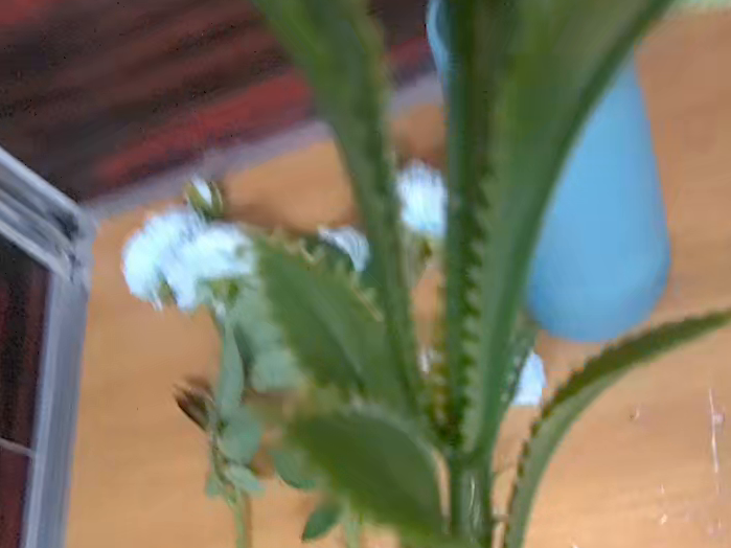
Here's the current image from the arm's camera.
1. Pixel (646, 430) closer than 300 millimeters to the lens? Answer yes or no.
No.
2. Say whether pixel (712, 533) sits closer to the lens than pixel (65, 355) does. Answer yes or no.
Yes.
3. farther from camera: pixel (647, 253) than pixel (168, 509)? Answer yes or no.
No.
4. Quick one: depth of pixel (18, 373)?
Approx. 611 millimeters.
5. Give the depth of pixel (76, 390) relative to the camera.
Approx. 564 millimeters.
